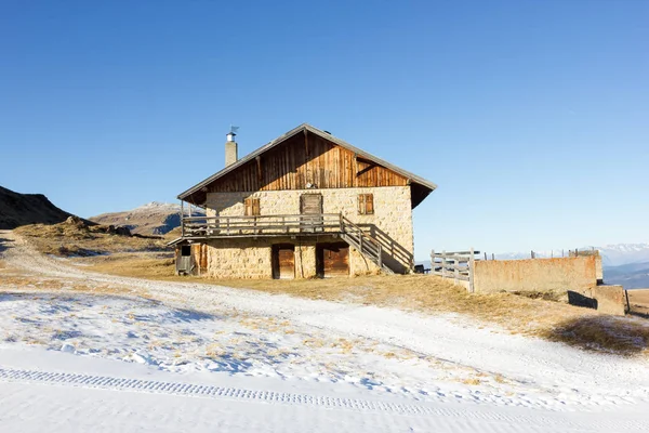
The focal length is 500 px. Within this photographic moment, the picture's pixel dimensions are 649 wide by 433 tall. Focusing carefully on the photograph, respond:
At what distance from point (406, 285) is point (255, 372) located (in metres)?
15.5

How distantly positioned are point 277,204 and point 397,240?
7379mm

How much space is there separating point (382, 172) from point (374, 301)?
10.7 metres

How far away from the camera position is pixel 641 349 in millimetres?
12141

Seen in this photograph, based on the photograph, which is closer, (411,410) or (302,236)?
(411,410)

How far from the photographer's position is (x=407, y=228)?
2889 cm

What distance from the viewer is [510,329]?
15.0 metres

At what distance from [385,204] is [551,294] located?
456 inches

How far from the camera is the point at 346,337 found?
13.5 metres

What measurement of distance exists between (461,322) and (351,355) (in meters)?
6.34

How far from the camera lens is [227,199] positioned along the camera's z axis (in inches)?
1161

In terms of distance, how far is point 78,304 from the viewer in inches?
553

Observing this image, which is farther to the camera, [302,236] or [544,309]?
[302,236]

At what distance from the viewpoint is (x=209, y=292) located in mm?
21938

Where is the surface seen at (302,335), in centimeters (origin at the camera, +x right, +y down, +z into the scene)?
(-59, 318, 1328)

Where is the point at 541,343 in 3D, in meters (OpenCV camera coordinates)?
(5.85, 3.43, 13.35)

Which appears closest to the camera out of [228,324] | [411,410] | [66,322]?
[411,410]

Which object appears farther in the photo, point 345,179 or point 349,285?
point 345,179

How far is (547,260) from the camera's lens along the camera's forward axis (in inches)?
763

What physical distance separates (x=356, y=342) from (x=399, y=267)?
16.4 meters

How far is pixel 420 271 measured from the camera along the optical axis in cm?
2934

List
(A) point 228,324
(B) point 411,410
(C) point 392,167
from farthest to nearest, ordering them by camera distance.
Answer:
(C) point 392,167
(A) point 228,324
(B) point 411,410

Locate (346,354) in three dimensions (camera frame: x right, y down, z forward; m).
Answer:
(0.51, 3.15, 11.33)
